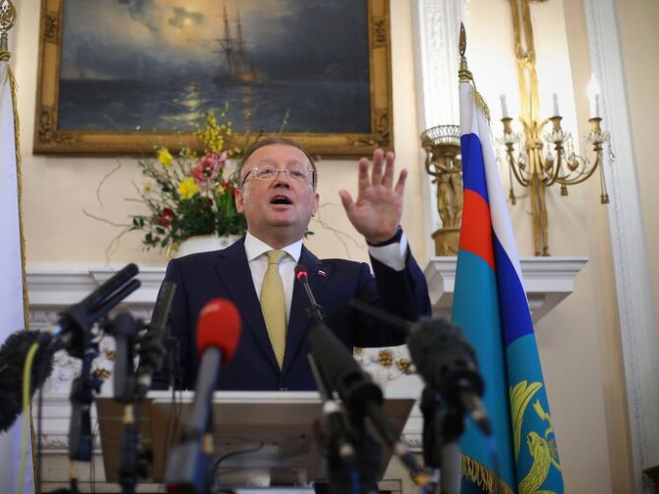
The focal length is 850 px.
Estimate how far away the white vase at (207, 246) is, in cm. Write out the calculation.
Edge pixels: (176, 249), (240, 237)
Actual span parallel to the image plane: about 31.7 cm
Apparent span = sqrt((240 - 176)^2 + (249 - 237)^2) = 65 px
Distance = focal length * actual span / apparent span = 850 * 31.7 / 65 = 414.5 cm
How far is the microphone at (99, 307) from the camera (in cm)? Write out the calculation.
Edge pixels: (135, 263), (65, 349)
Actual span parallel to the image plane: about 23.3 cm
Apparent span = sqrt((135 - 65)^2 + (349 - 263)^2) = 111 px
Distance = focal length * actual span / apparent span = 850 * 23.3 / 111 = 178.4 cm
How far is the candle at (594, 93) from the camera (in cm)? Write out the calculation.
Edge pixels: (591, 74), (595, 117)
Actual span parallel to the image plane: about 23.9 cm
Apparent span = sqrt((595 - 591)^2 + (117 - 74)^2) = 43 px
Distance = focal length * actual span / apparent span = 850 * 23.9 / 43 = 472.4 cm
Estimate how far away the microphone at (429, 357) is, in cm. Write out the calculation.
Edge pixels: (364, 303), (488, 435)
Actual span parallel to the image plane: about 31.0 cm
Apparent span = sqrt((488 - 364)^2 + (435 - 303)^2) = 181 px
Distance = focal length * actual span / apparent span = 850 * 31.0 / 181 = 145.6 cm
